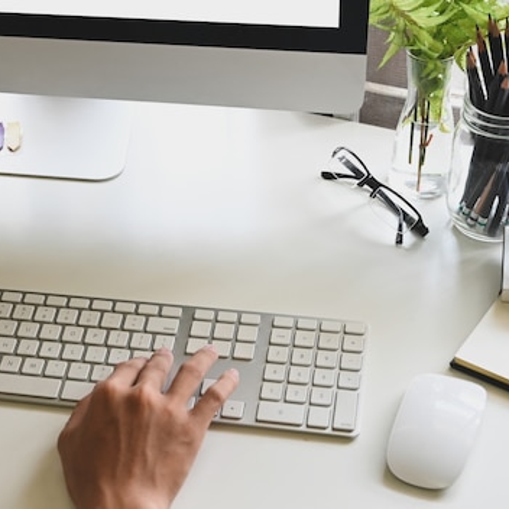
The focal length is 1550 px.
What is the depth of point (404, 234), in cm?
148.9
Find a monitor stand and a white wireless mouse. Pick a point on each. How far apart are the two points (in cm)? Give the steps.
Monitor stand: pixel (41, 136), depth ≈ 165.1 cm
White wireless mouse: pixel (434, 430), depth ≈ 125.4 cm
Difference in the image plane ≈ 43.7 cm
Depth difference = 165.1 - 125.4 = 39.7 cm
Total distance = √(difference in the image plane² + depth difference²) = √(43.7² + 39.7²) = 59.0 cm
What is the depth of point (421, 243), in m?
1.483
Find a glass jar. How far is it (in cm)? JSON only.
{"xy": [493, 169], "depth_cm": 143.8}
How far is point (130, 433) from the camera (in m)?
1.258
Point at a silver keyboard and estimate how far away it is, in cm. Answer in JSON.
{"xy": [120, 331], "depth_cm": 138.3}
